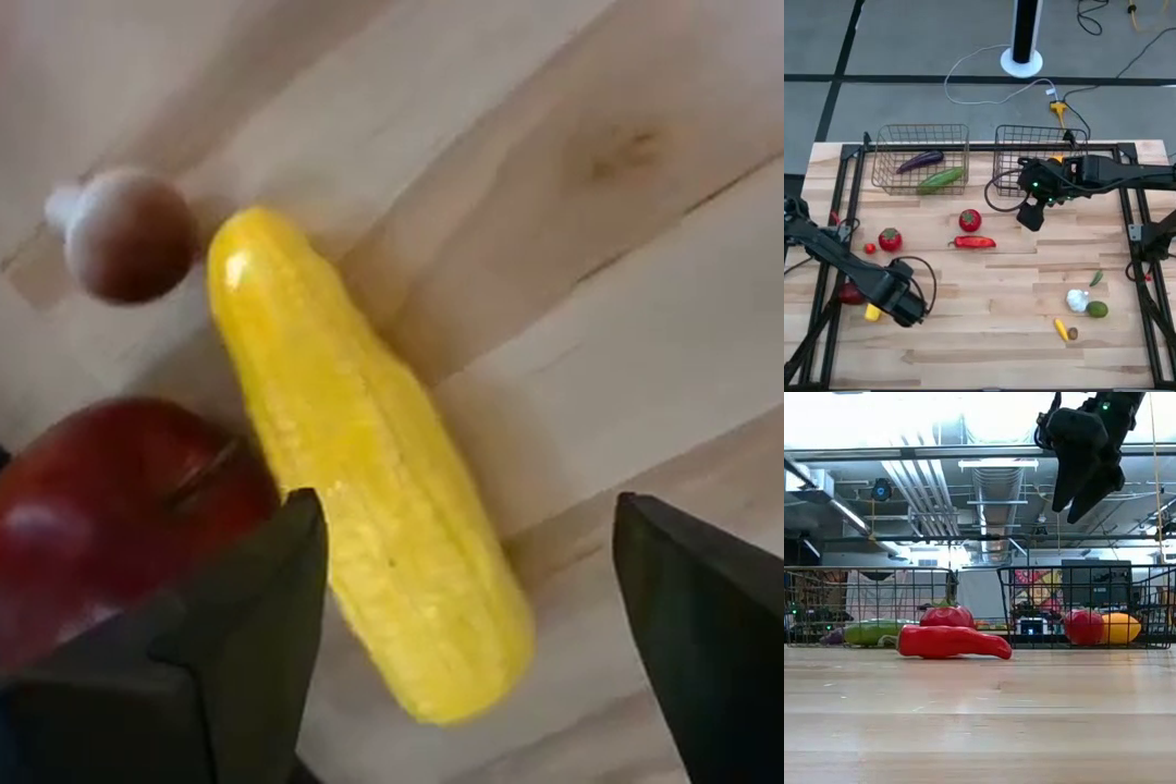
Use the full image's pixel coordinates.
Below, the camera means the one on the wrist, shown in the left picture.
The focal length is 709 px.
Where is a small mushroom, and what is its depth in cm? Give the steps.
Location: (125, 235)
Opposite edges: (99, 173), (155, 298)
Apparent span = √((155 - 99)² + (298 - 173)²) = 137 px
Actual span ≈ 2.8 cm
Depth = focal length × actual span / apparent span = 709 × 2.8 / 137 = 14.5 cm
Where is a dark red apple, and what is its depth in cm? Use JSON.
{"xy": [103, 528], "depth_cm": 14.5}
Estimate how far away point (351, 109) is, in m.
0.146
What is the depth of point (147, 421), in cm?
16.2
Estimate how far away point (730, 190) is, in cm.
13.7
